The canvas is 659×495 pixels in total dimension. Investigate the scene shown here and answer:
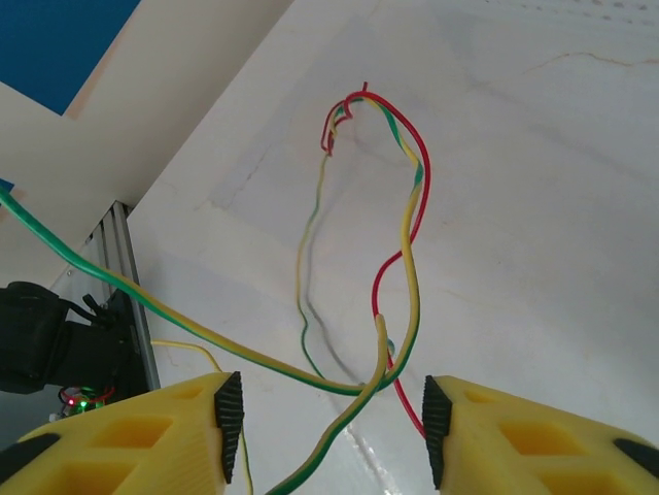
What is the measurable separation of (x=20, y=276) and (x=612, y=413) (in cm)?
77.6

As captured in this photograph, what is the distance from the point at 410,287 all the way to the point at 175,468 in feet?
0.664

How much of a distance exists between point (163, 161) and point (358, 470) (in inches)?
22.54

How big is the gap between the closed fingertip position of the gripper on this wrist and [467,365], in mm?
143

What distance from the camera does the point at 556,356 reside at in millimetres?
191

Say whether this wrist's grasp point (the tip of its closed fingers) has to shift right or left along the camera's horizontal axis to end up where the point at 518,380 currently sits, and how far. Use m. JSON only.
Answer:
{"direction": "right", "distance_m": 0.092}

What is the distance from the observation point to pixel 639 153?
20.3cm

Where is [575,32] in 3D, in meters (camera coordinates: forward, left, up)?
(0.250, -0.155, 0.134)

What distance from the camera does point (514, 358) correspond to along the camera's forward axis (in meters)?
0.202

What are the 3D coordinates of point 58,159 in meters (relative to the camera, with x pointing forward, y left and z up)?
(0.577, 0.388, 0.127)

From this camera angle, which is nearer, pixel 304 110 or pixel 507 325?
pixel 507 325

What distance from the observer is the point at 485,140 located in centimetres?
26.3

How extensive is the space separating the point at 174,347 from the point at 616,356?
1.153ft

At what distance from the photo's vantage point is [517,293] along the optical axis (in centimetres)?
21.3

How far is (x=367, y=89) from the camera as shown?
0.362 metres

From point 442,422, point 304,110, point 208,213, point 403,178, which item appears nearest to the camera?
point 442,422

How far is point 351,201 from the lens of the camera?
1.044ft

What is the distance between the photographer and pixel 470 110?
0.281 meters

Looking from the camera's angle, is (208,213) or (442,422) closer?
(442,422)

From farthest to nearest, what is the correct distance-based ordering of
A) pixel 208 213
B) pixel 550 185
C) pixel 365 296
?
pixel 208 213, pixel 365 296, pixel 550 185

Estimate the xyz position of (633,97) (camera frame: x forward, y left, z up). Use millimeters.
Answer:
(215, -164, 80)

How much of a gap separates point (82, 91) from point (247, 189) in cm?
31.9

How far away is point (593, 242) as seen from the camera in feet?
0.656

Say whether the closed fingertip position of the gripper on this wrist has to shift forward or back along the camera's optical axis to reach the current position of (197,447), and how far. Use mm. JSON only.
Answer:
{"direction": "back", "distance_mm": 27}

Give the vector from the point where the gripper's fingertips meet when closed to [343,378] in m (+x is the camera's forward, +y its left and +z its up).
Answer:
(0.164, -0.009, -0.050)

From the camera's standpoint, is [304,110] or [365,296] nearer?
[365,296]
